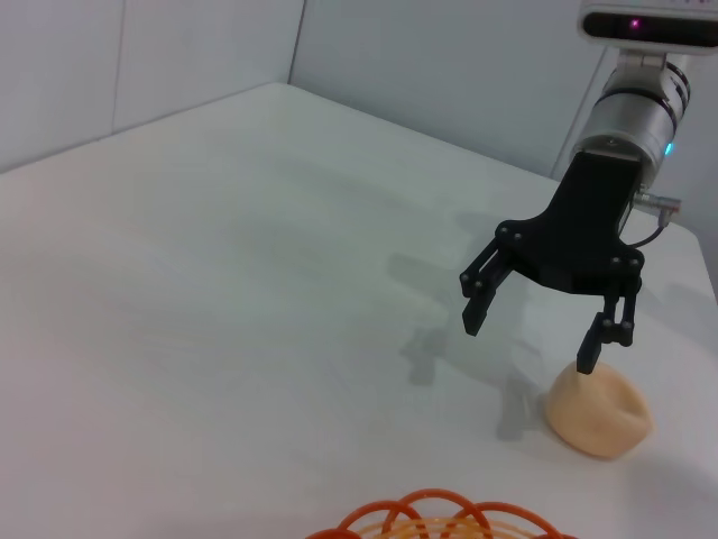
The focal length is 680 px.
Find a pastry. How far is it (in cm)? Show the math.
Pixel: (600, 412)
Opposite edges: (565, 442), (627, 380)
Apparent size = √((627 − 565)² + (442 − 380)²) = 88 px
Physical size ≈ 5.7 cm
Distance from the camera = focal length × physical size ÷ apparent size = 680 × 5.7 ÷ 88 = 44.0 cm
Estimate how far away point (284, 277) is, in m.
0.51
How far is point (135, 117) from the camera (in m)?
0.66
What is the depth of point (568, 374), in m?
0.44
